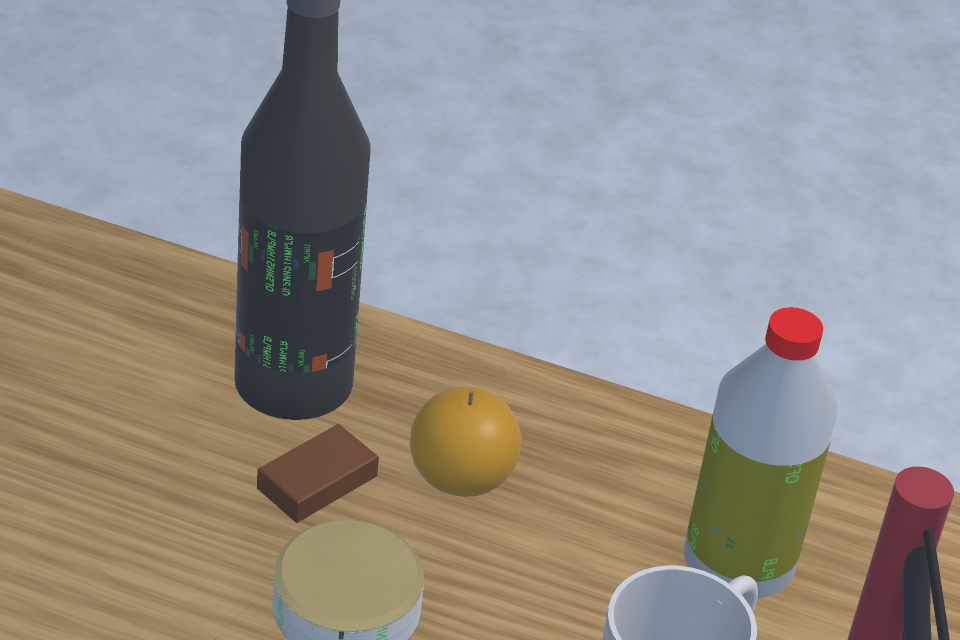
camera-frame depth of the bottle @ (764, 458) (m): 1.25
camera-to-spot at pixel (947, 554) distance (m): 1.36
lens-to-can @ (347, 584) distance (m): 1.25
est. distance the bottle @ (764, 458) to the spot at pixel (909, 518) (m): 0.29
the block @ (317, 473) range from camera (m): 1.34
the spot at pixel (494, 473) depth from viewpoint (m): 1.33
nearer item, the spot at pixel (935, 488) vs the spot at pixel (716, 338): spot at pixel (935, 488)
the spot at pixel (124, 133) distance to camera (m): 2.67
